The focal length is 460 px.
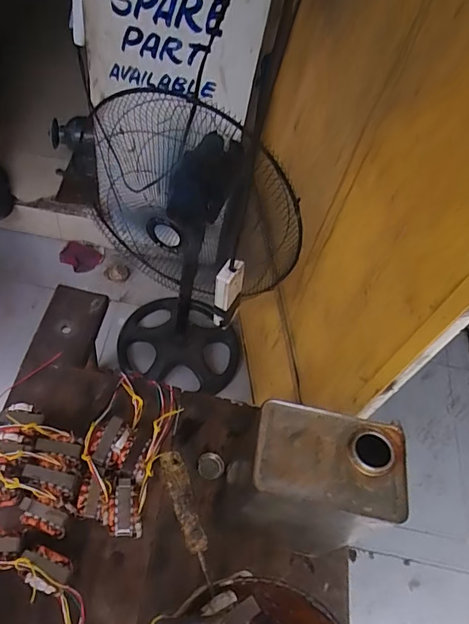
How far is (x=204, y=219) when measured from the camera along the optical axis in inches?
41.67

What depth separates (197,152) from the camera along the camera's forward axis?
3.293 feet

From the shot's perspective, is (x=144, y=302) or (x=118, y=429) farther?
(x=144, y=302)

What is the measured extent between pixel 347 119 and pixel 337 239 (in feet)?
0.668

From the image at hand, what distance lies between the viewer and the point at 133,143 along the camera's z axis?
959 mm

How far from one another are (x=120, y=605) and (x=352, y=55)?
0.958 meters

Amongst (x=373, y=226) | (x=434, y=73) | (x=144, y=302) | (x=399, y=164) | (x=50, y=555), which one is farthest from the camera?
(x=144, y=302)

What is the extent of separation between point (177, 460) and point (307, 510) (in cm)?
14.8

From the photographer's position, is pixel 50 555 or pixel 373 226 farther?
pixel 373 226

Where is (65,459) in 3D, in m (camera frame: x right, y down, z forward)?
(-0.237, 0.207, 0.602)

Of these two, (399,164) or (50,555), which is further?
(399,164)

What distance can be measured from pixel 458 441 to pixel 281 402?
1.357 m

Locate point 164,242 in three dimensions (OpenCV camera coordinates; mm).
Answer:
(-151, -139, 965)

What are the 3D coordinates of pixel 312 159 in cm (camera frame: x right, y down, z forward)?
(15.1, -30.8, 102.5)

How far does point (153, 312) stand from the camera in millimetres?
1715

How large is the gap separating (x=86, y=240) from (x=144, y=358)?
57.8 cm

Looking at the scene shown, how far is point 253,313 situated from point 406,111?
84.6 centimetres

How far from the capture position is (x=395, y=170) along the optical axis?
0.720m

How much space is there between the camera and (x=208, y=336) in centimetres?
161.6

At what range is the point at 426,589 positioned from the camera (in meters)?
1.321

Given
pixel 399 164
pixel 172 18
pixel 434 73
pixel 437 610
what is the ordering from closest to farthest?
pixel 434 73 → pixel 399 164 → pixel 172 18 → pixel 437 610

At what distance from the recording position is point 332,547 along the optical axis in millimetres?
587

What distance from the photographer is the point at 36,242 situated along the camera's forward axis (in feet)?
5.990
